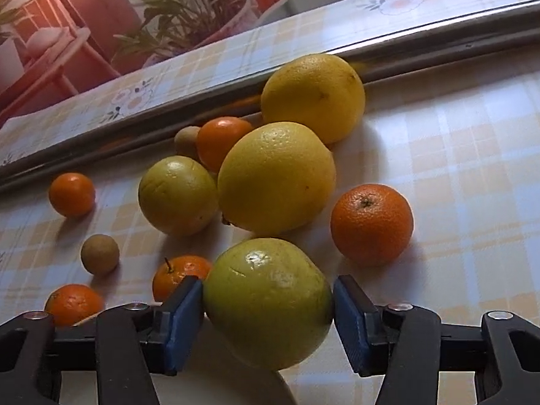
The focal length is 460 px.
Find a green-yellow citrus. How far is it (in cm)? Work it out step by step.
Pixel: (269, 300)
Opposite edges: (223, 334), (319, 268)
Size in pixels = √((319 - 223)² + (334 - 268)²) = 116 px
True size ≈ 3.4 cm
Distance from the camera = focal length × true size / size in pixels = 460 × 3.4 / 116 = 13.5 cm
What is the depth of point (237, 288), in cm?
12.8
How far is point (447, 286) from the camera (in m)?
0.186
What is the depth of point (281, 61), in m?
0.370
